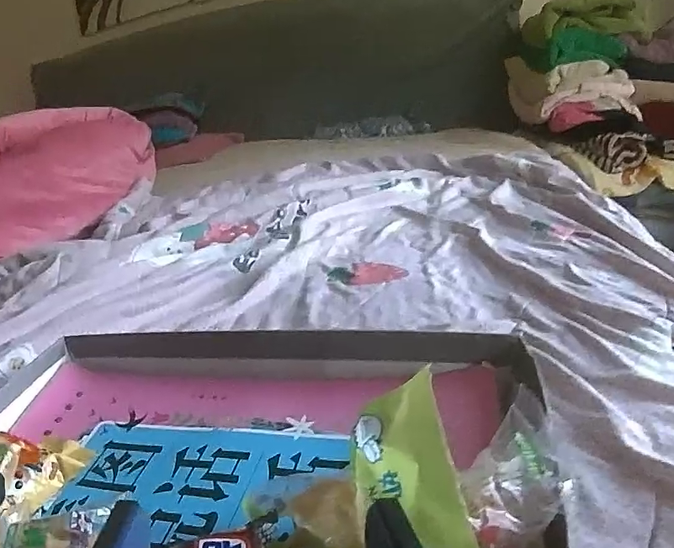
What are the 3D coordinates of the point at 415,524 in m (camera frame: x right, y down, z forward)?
(0.027, 0.077, 0.148)

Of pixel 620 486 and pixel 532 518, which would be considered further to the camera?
pixel 620 486

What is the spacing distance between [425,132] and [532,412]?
5.708ft

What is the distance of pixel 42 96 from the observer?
2.177 meters

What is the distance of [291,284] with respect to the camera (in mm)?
461

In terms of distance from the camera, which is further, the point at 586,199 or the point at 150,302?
the point at 586,199

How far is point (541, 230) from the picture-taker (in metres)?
0.551

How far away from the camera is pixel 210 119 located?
6.807 ft

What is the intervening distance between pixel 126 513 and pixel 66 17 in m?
2.753

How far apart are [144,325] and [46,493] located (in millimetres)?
223

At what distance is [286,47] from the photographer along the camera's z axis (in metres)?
1.961

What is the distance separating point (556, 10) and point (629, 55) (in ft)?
0.889

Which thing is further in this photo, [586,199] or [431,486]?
[586,199]

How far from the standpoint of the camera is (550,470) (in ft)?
0.505

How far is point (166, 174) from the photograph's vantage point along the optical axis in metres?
1.427

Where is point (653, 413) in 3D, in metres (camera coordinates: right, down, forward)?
(0.169, 0.062, 0.228)

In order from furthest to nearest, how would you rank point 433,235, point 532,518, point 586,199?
1. point 586,199
2. point 433,235
3. point 532,518

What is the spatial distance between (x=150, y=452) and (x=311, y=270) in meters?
0.271

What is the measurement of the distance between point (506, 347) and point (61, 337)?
28.9cm

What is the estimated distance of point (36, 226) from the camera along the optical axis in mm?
741

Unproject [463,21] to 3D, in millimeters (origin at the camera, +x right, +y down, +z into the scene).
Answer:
(511, -997, 1811)

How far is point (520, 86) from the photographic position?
170.0 centimetres

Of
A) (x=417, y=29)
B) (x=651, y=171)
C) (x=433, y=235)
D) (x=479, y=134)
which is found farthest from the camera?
(x=417, y=29)
